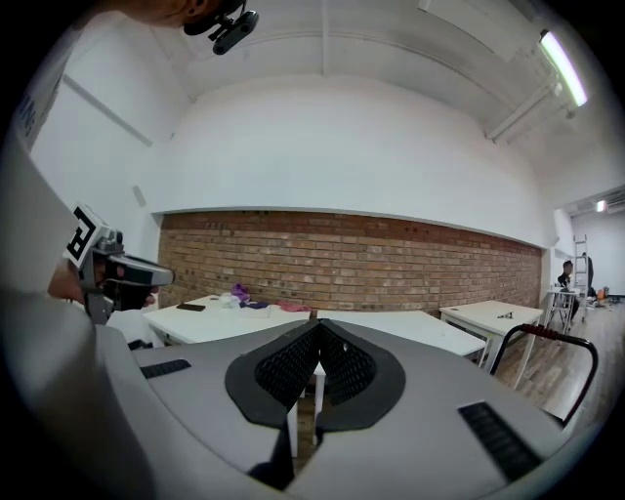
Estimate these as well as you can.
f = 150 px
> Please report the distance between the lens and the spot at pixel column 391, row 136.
92.6 centimetres.
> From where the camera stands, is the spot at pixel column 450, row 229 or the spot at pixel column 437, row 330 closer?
The spot at pixel column 437, row 330.
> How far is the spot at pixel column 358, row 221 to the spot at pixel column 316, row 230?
30.8 centimetres.
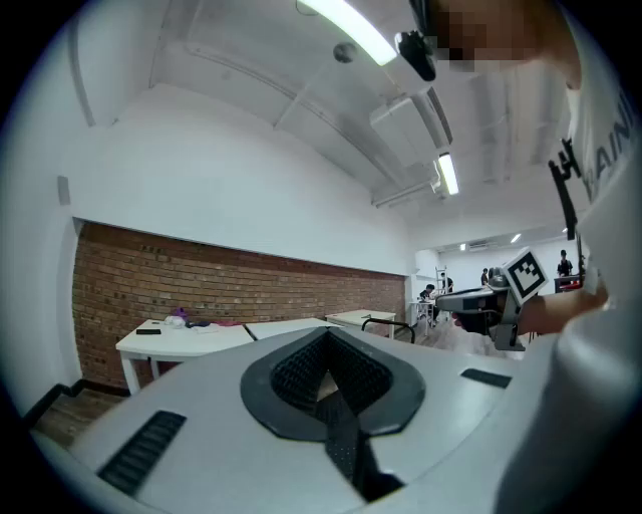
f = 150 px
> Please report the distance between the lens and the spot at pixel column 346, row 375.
8.3 centimetres.
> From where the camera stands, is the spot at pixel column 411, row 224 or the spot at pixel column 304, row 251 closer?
The spot at pixel column 304, row 251.
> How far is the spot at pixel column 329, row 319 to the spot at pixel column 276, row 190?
162.4 centimetres.
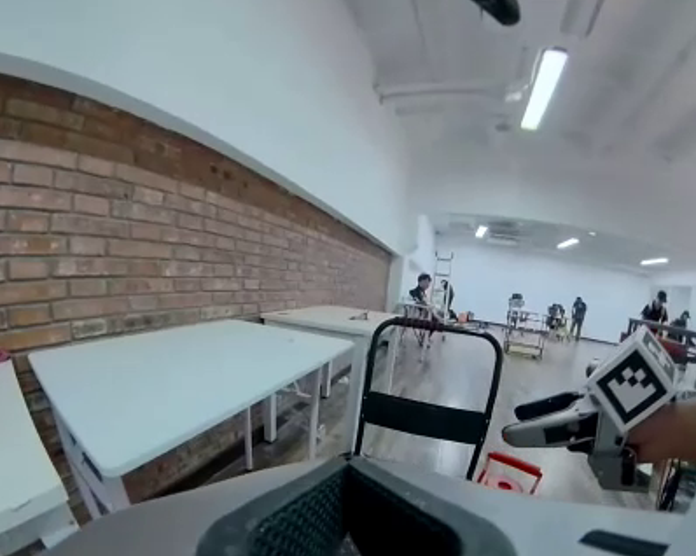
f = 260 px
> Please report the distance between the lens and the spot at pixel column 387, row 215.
287.5 centimetres.
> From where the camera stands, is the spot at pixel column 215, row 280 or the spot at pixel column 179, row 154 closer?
The spot at pixel column 179, row 154.
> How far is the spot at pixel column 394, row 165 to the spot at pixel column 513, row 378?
288.4 centimetres.
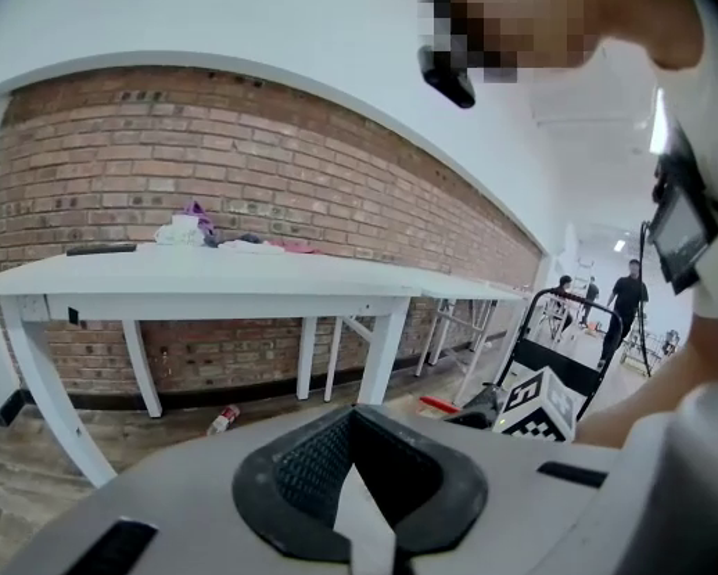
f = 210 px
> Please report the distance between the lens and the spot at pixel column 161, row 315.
21.8 centimetres.
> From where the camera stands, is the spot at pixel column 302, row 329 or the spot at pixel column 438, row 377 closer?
The spot at pixel column 302, row 329.
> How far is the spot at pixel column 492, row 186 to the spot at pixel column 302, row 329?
160.8 centimetres.
